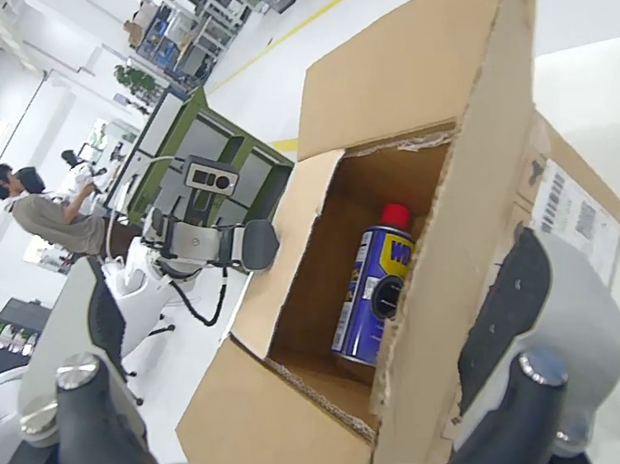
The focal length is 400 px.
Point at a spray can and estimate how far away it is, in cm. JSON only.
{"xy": [385, 250], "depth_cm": 44.3}
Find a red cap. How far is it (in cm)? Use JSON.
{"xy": [396, 214], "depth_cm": 45.9}
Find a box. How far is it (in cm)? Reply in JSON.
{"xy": [418, 114], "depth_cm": 31.5}
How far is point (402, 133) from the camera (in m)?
0.331
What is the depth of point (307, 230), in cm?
40.5
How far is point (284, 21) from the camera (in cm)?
440.1
